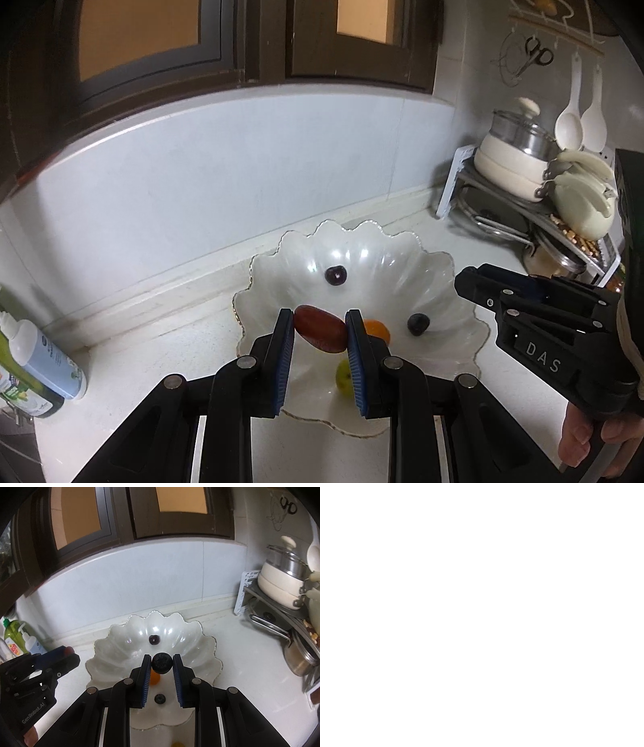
Estimate how far the round black berry at column 161, row 662 lies from the spot at column 129, row 594 in the physical scene. Roughly is fine.
257 millimetres
Tell me: the spot at column 266, row 601 or the spot at column 142, row 613, which is nearer the camera?
the spot at column 266, row 601
Give me the range from the camera to the round black berry at column 161, row 662. Roughly is fine.
111 millimetres
Quick one: depth of the spot at column 73, row 554? Roughly is fine.
301 millimetres
How far apart are the spot at column 191, row 671 and the spot at column 73, row 554 in real space, point to point? Roughly is fine.
491 millimetres
